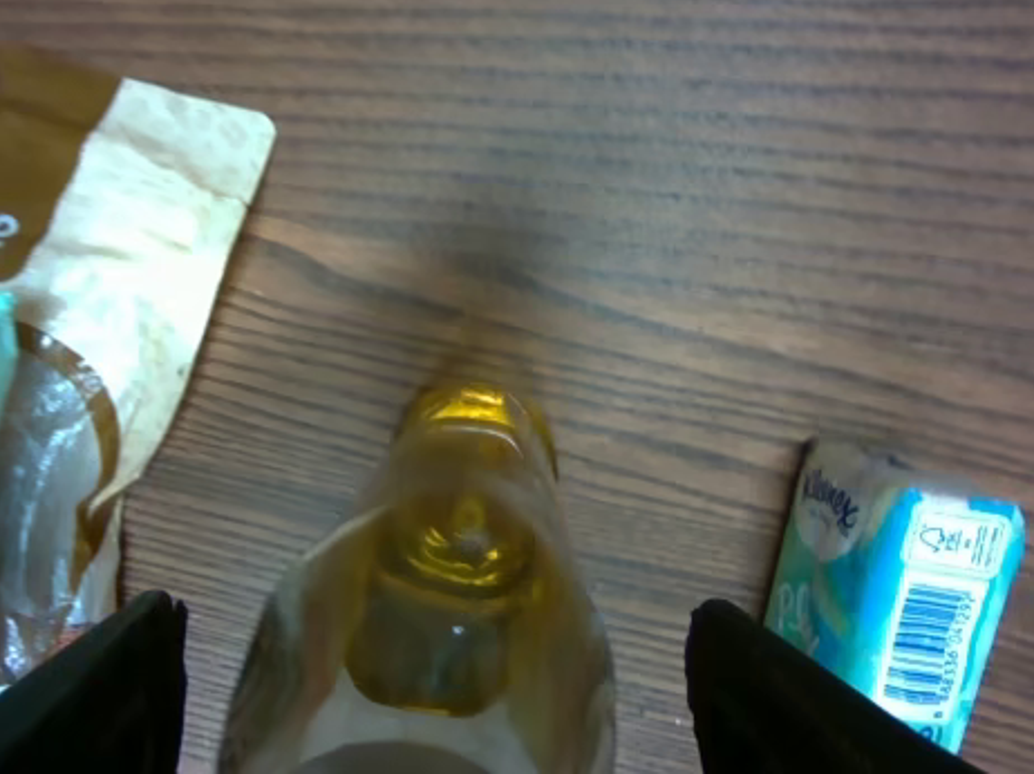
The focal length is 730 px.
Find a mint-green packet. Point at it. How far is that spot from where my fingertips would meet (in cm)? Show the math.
Where the fingertips would meet: at (452, 634), depth ≈ 9.5 cm
Mint-green packet: at (900, 553), depth ≈ 14.6 cm
Forward = object depth - fingertip depth = 14.6 - 9.5 = 5.1 cm
Right of the fingertips ≈ 9.1 cm
Down from the fingertips ≈ 0.3 cm
Distance = √(forward² + right² + down²) = √(5.1² + 9.1² + 0.3²) = 10.4 cm
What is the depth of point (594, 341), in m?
0.197
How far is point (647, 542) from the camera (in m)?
0.202
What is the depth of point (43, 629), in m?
0.192
